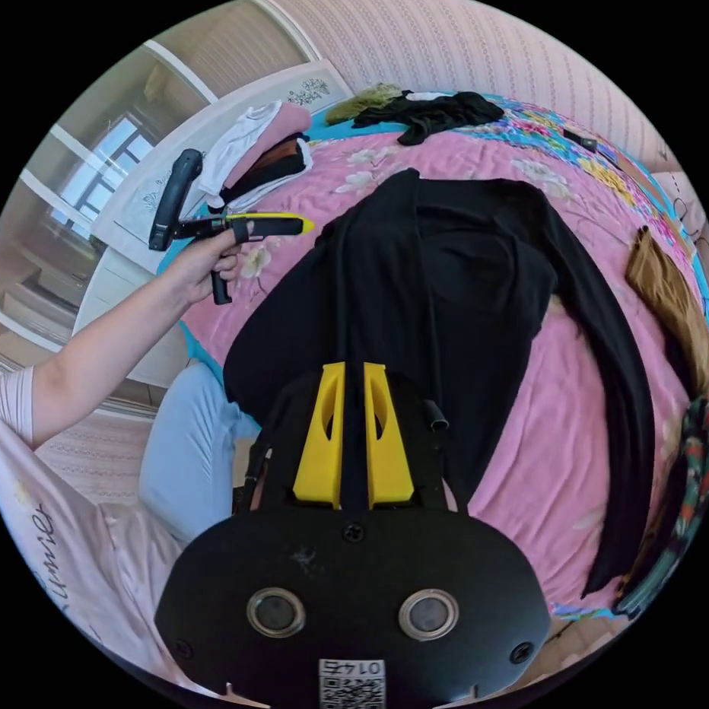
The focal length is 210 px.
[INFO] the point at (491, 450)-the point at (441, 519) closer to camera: the point at (441, 519)
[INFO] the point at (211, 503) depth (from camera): 23.2 cm
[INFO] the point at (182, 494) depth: 20.6 cm
